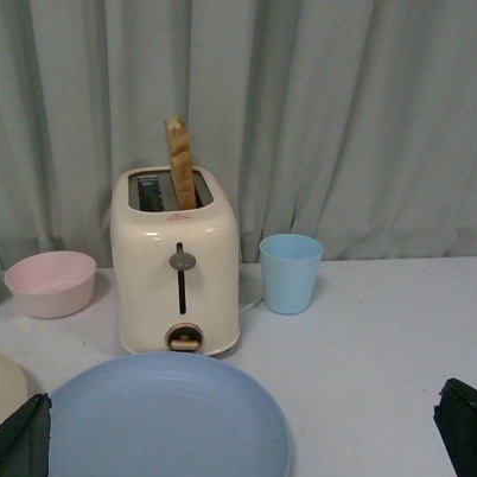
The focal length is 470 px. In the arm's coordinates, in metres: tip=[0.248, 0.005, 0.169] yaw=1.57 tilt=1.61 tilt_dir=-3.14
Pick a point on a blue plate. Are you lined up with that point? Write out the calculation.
Blue plate: at (170, 451)
Spot straight below the gripper: below the image
Error right in the image ~ -0.030 m
Error up in the image ~ 0.222 m
Image right, in the arm's axes = (cos(yaw), sin(yaw)) = (cos(1.57), sin(1.57)) = (0.001, 1.000)
Image up, in the arm's axes = (-sin(yaw), cos(yaw)) = (-1.000, 0.001)
Move = error right * image right + error up * image up = -0.030 * (0.001, 1.000) + 0.222 * (-1.000, 0.001) = (-0.222, -0.030) m
New position = tip + move = (0.248, 0.005) + (-0.222, -0.030) = (0.026, -0.025) m
Distance to move = sqrt((-0.222)**2 + (-0.030)**2) = 0.224 m
Lined up (within 0.02 m)? 0.224 >= 0.02, so no
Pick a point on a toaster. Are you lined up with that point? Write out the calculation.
Toaster: at (176, 255)
Spot straight below the gripper: below the image
Error right in the image ~ -0.022 m
Error up in the image ~ 0.325 m
Image right, in the arm's axes = (cos(yaw), sin(yaw)) = (cos(1.57), sin(1.57)) = (0.001, 1.000)
Image up, in the arm's axes = (-sin(yaw), cos(yaw)) = (-1.000, 0.001)
Move = error right * image right + error up * image up = -0.022 * (0.001, 1.000) + 0.325 * (-1.000, 0.001) = (-0.325, -0.022) m
New position = tip + move = (0.248, 0.005) + (-0.325, -0.022) = (-0.077, -0.017) m
Distance to move = sqrt((-0.325)**2 + (-0.022)**2) = 0.326 m
Lined up (within 0.02 m)? 0.326 >= 0.02, so no
